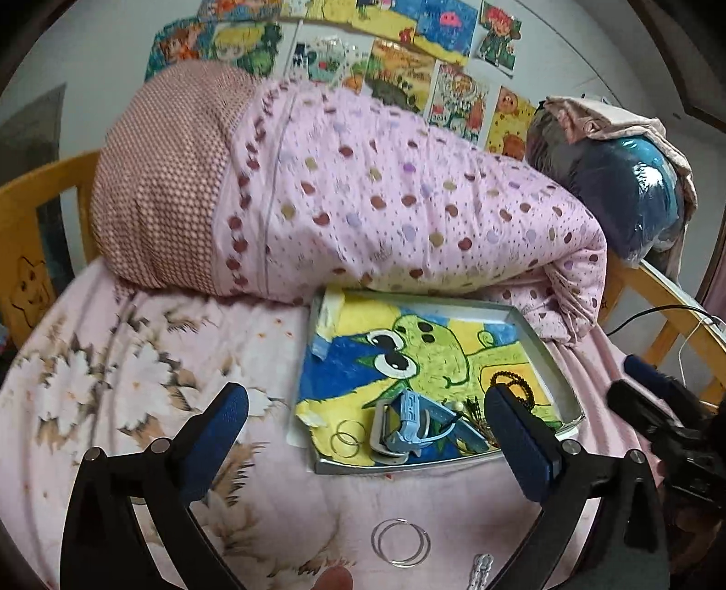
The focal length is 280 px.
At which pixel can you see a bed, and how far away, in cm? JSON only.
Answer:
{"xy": [133, 409], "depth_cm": 19.2}

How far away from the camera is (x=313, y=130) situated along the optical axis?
33.1 centimetres

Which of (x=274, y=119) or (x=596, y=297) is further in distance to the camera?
(x=596, y=297)

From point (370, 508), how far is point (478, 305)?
0.357m

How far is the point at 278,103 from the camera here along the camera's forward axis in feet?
1.068

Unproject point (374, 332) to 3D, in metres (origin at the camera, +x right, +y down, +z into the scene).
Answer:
(0.016, 0.052, 0.385)

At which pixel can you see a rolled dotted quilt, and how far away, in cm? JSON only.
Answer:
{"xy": [385, 203], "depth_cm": 32.9}

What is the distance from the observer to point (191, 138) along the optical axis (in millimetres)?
273

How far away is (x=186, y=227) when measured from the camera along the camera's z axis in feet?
0.909

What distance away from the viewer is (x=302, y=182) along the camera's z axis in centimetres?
30.8

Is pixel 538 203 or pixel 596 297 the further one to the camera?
pixel 596 297

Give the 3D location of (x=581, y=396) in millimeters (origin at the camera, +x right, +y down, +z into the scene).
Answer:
(352, 158, 329)

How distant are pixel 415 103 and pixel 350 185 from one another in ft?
2.749

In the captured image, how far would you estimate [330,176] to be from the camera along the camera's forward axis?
0.326 m

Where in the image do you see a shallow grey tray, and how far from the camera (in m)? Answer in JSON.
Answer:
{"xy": [532, 338], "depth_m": 0.401}

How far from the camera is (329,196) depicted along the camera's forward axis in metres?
0.311

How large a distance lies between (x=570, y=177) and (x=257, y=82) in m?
0.704

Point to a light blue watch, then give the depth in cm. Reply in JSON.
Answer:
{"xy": [408, 423], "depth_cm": 20.3}

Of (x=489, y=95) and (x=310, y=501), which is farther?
(x=489, y=95)

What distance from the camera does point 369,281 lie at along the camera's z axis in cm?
35.6

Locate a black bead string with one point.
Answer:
(513, 386)

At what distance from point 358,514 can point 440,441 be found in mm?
105

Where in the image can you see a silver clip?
(480, 570)
